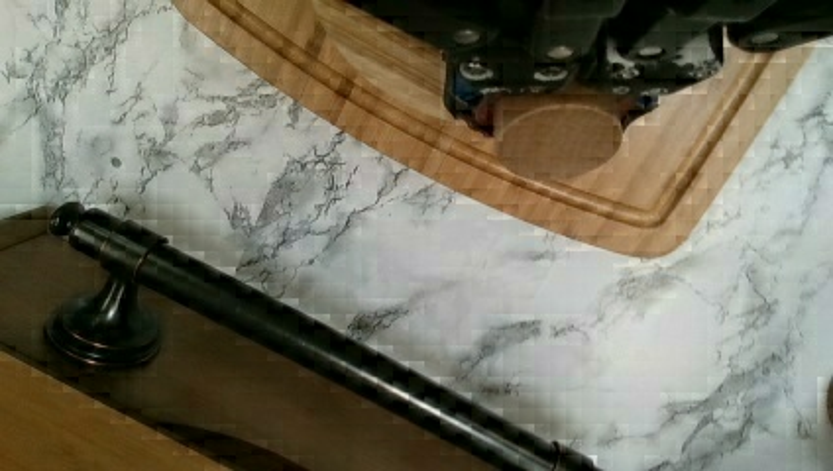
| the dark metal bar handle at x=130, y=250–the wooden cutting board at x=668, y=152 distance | 25.7 centimeters. |
